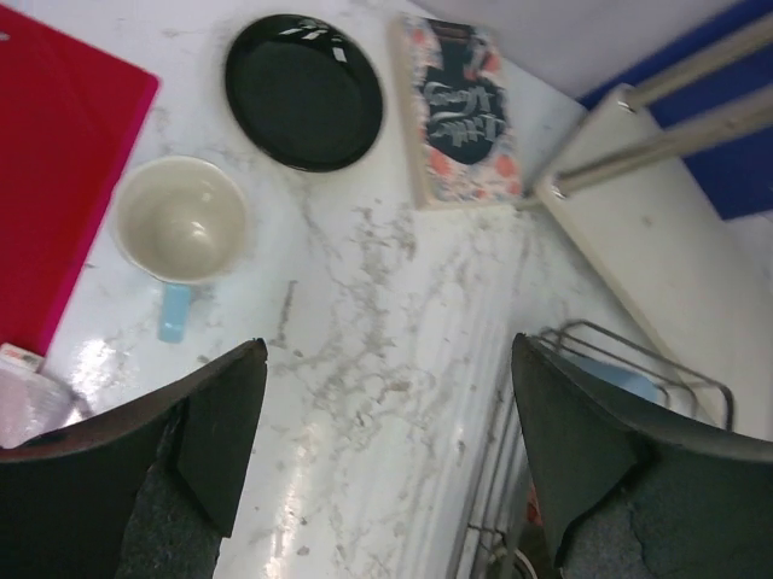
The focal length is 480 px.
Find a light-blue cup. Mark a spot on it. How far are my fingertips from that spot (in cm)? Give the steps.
Where the fingertips would meet: pixel (388, 350), depth ≈ 14.9 cm
Light-blue cup: pixel (181, 210), depth ≈ 37.3 cm
Ahead = object depth - fingertip depth = 37.3 - 14.9 = 22.4 cm
Right of the fingertips ≈ -16.6 cm
Down from the fingertips ≈ -8.3 cm
Straight-line distance = √(ahead² + right² + down²) = √(22.4² + (-16.6)² + (-8.3)²) = 29.1 cm
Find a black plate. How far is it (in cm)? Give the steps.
Pixel: (302, 85)
Edges: (242, 31), (364, 153)
Size in the image = √((364 - 242)² + (153 - 31)²) = 173 px
Real size ≈ 14.8 cm
Distance from the camera = focal length × real size / size in the image = 480 × 14.8 / 173 = 41.1 cm
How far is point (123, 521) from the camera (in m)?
0.071
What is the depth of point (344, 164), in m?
0.436
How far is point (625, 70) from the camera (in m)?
0.542
